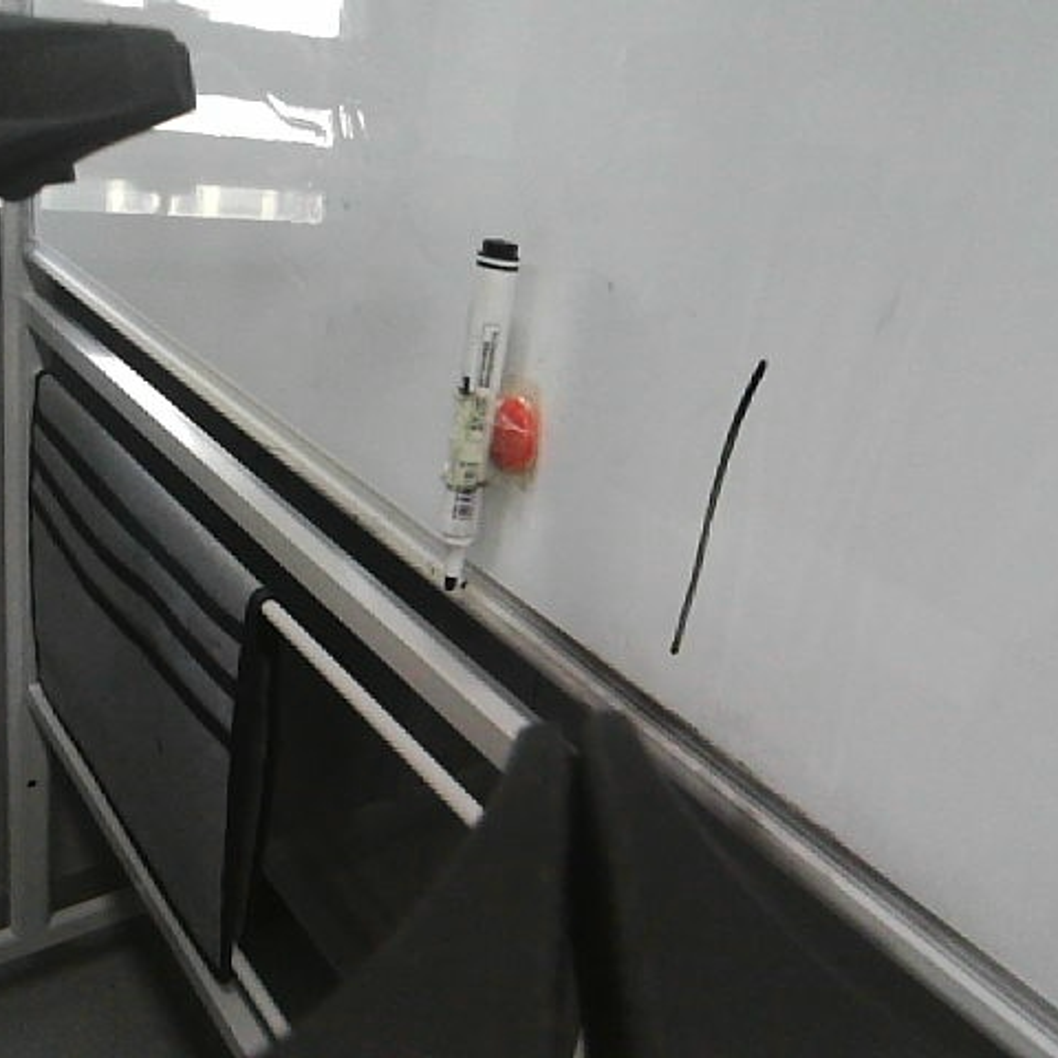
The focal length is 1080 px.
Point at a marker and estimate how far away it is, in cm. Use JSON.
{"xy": [497, 263], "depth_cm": 37.3}
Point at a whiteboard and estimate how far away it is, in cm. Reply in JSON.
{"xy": [981, 629], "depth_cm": 27.4}
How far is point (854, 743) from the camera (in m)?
0.309
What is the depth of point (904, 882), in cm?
30.2
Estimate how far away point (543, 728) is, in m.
0.109
